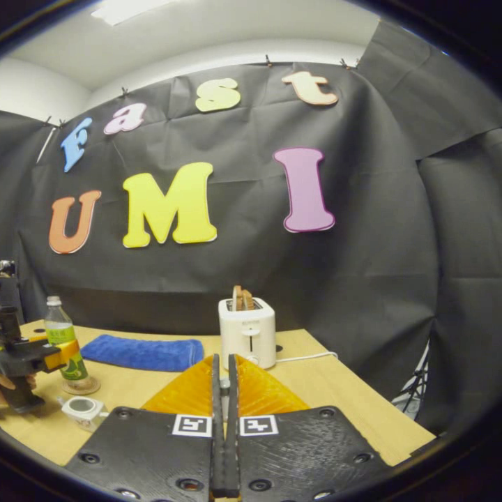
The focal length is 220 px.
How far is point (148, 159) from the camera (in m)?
0.741
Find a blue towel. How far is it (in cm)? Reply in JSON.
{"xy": [142, 354], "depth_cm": 50.4}
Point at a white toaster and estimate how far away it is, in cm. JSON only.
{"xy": [247, 325], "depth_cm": 42.7}
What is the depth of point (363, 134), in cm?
52.0
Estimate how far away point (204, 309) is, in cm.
67.2
